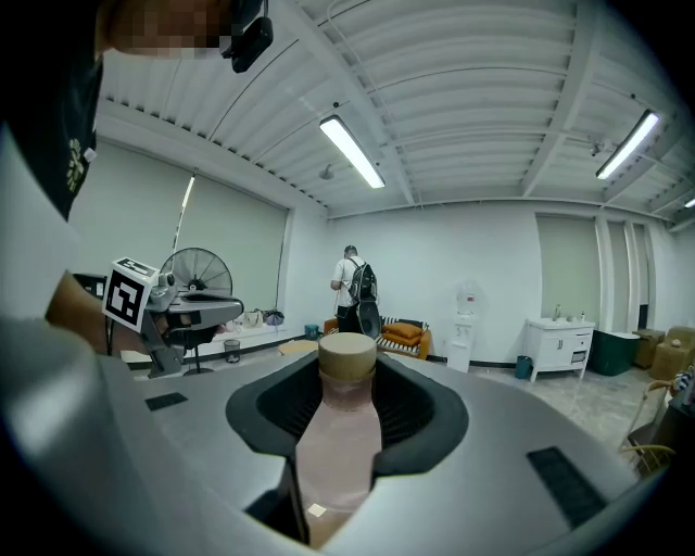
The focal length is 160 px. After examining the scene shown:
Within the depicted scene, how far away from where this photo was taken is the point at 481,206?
2.280 meters

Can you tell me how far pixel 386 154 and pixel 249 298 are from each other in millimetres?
2947

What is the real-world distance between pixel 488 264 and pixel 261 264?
3841 mm

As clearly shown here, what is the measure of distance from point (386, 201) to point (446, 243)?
1.402 metres

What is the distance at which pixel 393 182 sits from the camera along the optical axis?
256.7 cm

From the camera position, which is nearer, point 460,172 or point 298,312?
point 460,172

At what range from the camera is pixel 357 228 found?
351.3 cm

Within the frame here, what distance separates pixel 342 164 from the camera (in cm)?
220.7

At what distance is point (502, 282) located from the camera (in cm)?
205.9

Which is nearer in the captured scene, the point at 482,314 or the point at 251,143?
the point at 251,143

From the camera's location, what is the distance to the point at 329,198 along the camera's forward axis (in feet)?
10.819

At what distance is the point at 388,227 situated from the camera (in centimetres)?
317.2

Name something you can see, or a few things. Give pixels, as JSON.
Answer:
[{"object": "container", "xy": [338, 436]}]

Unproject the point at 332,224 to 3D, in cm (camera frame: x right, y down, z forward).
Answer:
(-39.6, -119.3, 386.1)

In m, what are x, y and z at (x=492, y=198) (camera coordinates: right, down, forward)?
(2.307, -1.222, 2.031)

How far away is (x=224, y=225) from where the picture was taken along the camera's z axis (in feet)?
7.044

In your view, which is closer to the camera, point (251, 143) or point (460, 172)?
point (251, 143)

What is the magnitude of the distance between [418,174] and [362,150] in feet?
4.158
